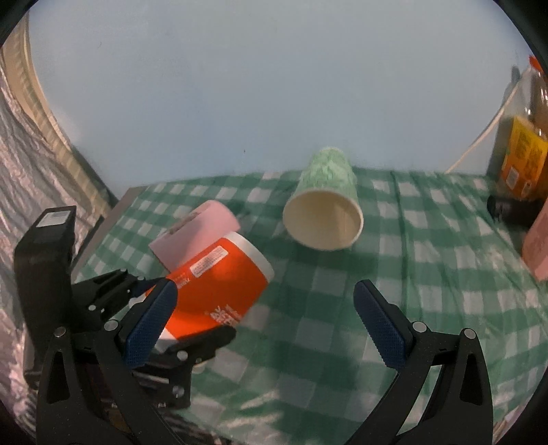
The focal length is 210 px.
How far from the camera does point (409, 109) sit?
0.22 meters

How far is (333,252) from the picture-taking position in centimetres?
23.6

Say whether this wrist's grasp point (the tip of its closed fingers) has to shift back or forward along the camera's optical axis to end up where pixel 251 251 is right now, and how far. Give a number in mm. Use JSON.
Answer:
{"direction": "forward", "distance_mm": 31}

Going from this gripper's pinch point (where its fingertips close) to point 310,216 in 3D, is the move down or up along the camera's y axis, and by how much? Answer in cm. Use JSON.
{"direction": "up", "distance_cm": 4.4}

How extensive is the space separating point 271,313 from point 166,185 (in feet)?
1.28

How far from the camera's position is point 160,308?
85 millimetres

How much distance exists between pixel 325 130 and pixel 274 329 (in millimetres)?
278

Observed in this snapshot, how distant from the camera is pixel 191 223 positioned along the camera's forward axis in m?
0.21

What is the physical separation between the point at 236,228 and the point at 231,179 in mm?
193

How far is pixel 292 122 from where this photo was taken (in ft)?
0.97

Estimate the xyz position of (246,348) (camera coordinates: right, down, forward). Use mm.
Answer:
(-19, 128, 186)

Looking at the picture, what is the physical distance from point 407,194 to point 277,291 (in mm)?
227

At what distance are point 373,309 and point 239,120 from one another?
0.32 meters

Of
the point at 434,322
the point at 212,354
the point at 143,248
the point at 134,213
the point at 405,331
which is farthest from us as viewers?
the point at 134,213

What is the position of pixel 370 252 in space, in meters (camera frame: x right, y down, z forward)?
(0.121, 0.035, 0.222)

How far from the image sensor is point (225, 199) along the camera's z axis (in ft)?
1.17

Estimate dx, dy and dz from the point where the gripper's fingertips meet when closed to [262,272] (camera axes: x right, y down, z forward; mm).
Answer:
(-3, 2, 28)

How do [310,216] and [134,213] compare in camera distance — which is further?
[134,213]

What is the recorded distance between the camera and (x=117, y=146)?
41.4cm

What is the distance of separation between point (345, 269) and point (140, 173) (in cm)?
51.7

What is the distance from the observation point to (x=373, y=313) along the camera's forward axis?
0.08 meters

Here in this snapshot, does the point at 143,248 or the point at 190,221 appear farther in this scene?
the point at 143,248

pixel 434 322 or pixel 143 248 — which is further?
pixel 143 248

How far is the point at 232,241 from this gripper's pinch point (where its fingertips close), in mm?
49

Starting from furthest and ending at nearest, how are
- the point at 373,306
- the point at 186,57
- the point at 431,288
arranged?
1. the point at 186,57
2. the point at 431,288
3. the point at 373,306

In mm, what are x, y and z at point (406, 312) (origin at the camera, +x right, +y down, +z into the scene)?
(140, 89, 162)

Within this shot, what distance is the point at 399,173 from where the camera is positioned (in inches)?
11.39
